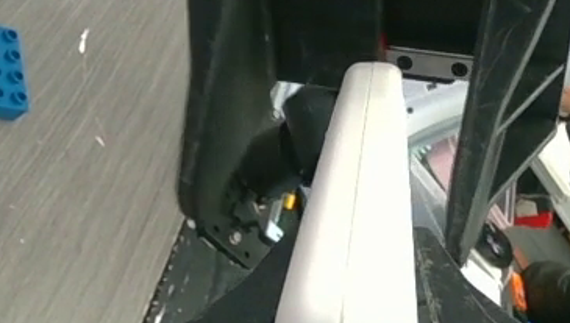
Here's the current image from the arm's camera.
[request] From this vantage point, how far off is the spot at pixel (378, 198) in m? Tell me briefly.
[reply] I'd estimate 0.105 meters.
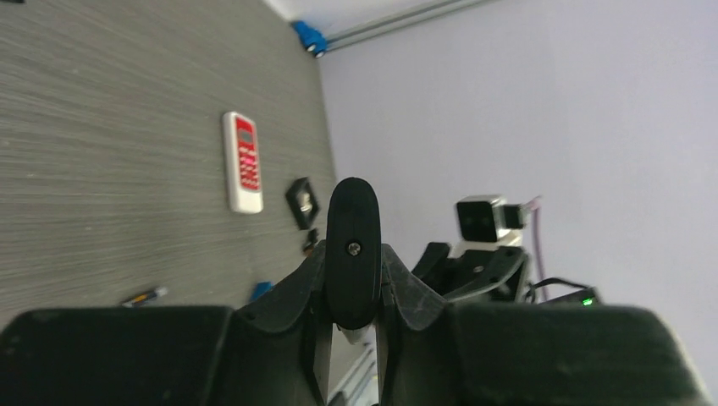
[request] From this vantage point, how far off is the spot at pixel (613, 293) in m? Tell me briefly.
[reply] I'd estimate 0.702 meters.
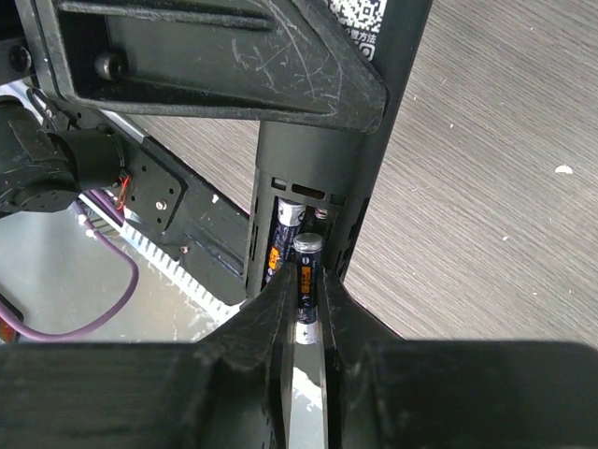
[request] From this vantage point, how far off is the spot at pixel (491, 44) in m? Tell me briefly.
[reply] I'd estimate 0.271 meters.
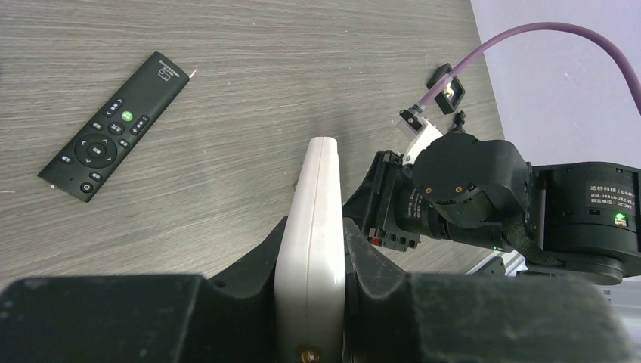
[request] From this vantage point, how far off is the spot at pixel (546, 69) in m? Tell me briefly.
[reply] I'd estimate 0.677 meters.
